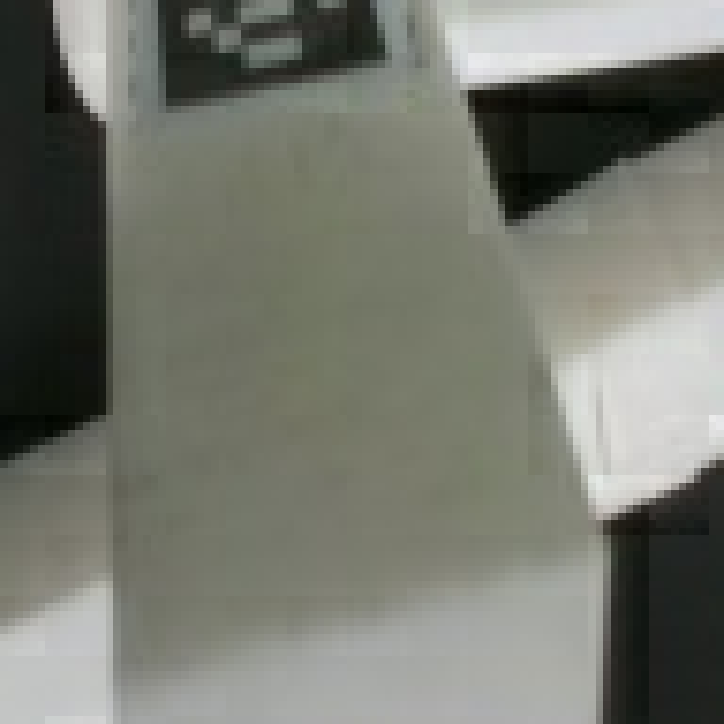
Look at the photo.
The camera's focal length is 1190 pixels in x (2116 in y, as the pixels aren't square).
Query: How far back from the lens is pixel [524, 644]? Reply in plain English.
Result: It's about 7.5 cm away.
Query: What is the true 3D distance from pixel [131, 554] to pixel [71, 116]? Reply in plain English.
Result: 14.4 cm or so.
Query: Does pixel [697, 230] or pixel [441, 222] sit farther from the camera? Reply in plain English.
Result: Pixel [697, 230], I'd say.
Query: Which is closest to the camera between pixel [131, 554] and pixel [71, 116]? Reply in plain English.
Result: That's pixel [131, 554].
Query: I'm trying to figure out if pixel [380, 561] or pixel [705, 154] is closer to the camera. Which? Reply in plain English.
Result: Pixel [380, 561] is closer to the camera.
